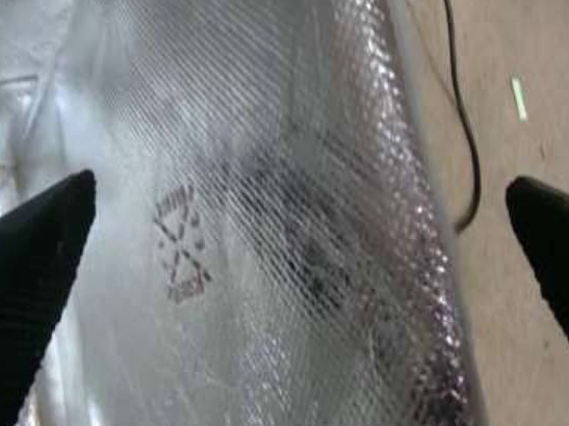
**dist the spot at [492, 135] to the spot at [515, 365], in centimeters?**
They're about 20.5cm apart.

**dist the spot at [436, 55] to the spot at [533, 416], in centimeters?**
They're about 31.1cm apart.

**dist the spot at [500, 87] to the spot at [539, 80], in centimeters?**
They're about 11.2cm apart.

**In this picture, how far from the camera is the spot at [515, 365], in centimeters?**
Depth: 54.7cm.

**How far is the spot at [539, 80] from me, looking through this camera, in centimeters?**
Depth: 73.4cm.

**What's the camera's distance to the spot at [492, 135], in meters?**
Looks like 0.624m.

